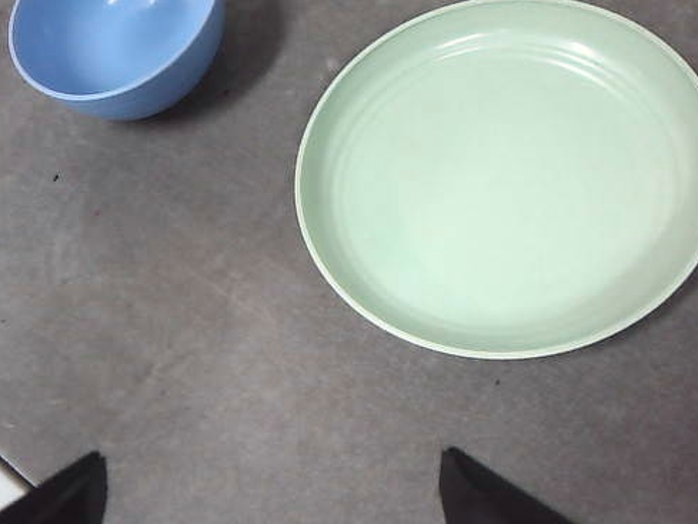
Alignment to the bowl at (x=116, y=40), two components please: lateral and vertical.
=> Left by 10.5 cm, up by 8.8 cm.
What is the depth gap between the gripper fingertips and the bowl at (x=116, y=40), along the approach direction only?
=> Approximately 36.6 cm.
